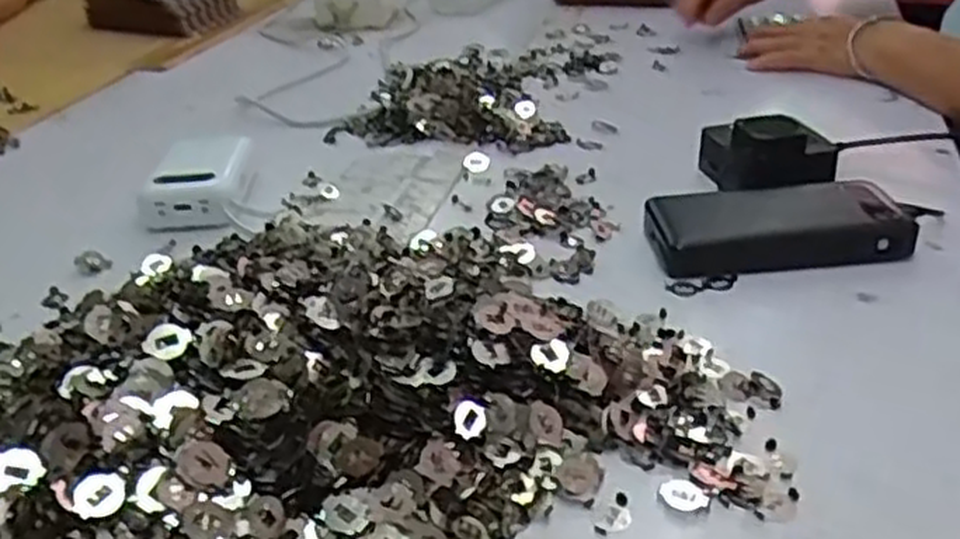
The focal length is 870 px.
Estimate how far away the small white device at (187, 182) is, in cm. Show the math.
Opposite edges: (140, 189), (239, 189)
True span ≈ 7.4 cm
Span in the image = 239 - 140 = 99 px
Depth = focal length · true span / span in the image = 870 · 7.4 / 99 = 65.0 cm
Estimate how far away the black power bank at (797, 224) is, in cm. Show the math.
Opposite edges: (647, 239), (913, 217)
True span ≈ 17.0 cm
Span in the image = √((913 - 647)² + (239 - 217)²) = 267 px
Depth = focal length · true span / span in the image = 870 · 17.0 / 267 = 55.4 cm
